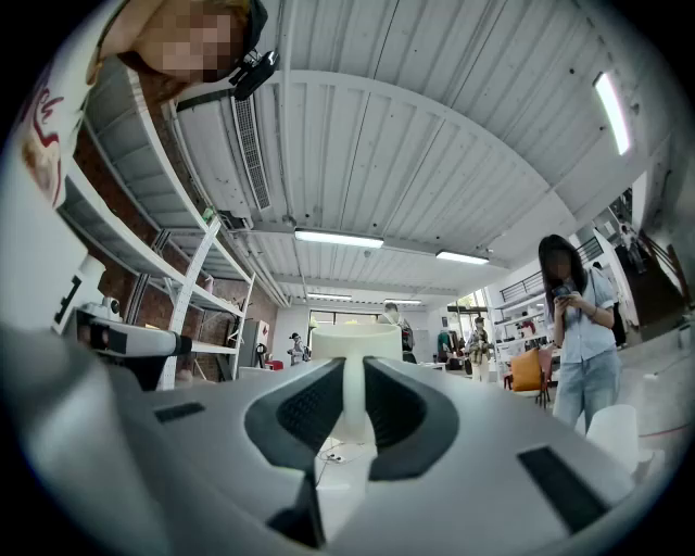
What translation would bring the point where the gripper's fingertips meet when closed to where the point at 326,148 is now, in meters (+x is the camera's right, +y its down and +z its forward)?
(-0.264, -1.402, 1.335)

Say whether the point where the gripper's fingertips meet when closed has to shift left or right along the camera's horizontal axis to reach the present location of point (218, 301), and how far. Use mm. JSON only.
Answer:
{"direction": "left", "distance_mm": 1296}

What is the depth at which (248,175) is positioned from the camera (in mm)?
1374

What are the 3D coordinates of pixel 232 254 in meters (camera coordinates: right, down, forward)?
(-2.114, -0.406, 2.523)

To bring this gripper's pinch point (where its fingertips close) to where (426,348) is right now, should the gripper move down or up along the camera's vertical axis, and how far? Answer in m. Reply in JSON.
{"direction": "down", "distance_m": 2.608}

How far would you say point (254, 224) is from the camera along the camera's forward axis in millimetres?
2350

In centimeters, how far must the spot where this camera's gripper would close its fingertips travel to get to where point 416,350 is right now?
647.0

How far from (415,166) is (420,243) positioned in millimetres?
1465

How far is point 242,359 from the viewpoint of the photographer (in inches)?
86.63

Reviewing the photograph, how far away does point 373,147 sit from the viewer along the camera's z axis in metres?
1.43

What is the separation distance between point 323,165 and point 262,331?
269.9 centimetres

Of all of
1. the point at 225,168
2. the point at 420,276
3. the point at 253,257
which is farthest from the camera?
the point at 420,276

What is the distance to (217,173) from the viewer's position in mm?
1265

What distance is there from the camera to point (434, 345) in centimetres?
570.2

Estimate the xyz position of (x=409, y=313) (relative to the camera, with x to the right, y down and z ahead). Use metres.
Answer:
(2.223, 1.383, 6.069)

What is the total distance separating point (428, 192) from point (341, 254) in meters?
1.95

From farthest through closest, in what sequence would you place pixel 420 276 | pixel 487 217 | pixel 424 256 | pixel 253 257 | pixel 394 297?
pixel 394 297 > pixel 420 276 > pixel 424 256 > pixel 253 257 > pixel 487 217

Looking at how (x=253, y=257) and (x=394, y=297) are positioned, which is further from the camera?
(x=394, y=297)

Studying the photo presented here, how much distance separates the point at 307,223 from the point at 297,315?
4.04 meters

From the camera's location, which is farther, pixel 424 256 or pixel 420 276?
pixel 420 276

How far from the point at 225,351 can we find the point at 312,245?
7.272ft

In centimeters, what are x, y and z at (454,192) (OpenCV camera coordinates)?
(135.0, -112.2, 182.6)

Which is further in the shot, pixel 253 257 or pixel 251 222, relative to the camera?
pixel 253 257

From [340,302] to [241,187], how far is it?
5.01 m

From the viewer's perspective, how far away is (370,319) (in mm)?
6095

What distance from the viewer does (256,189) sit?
156.7cm

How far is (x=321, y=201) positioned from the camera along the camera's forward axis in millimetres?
2087
